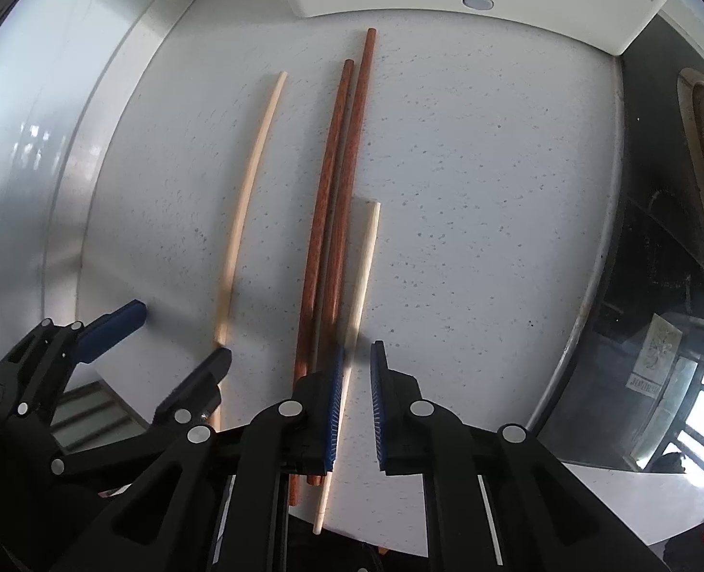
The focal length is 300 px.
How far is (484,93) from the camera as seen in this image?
0.111m

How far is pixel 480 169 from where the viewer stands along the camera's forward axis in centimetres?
11.5

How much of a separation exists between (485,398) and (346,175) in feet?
0.388

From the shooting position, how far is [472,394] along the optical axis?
0.121 metres

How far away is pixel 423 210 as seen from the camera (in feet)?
0.398

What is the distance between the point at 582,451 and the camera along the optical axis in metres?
0.107

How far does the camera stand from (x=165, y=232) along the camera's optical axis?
14.8cm

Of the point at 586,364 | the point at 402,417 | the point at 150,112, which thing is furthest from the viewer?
the point at 150,112

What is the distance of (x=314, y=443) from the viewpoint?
7.0 cm

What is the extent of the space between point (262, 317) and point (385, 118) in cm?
11.0

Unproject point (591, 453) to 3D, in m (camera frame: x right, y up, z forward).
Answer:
(0.133, -0.094, 0.105)

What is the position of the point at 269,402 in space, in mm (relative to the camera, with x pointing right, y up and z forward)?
(-42, -59, 140)

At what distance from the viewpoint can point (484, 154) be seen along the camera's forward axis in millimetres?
114

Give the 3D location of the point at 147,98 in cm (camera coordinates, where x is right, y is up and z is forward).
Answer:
(-15.4, 13.9, 14.9)

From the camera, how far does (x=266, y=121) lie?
5.20 inches

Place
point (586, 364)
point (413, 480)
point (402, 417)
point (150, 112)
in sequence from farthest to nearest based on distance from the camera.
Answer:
point (150, 112) → point (413, 480) → point (586, 364) → point (402, 417)

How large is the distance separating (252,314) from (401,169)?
9.7cm

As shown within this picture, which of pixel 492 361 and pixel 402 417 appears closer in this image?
pixel 402 417

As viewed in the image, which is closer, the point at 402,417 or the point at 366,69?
the point at 402,417

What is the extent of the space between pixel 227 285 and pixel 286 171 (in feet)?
0.205

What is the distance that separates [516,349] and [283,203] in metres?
0.126

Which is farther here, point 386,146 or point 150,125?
point 150,125

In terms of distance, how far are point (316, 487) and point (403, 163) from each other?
0.570 feet
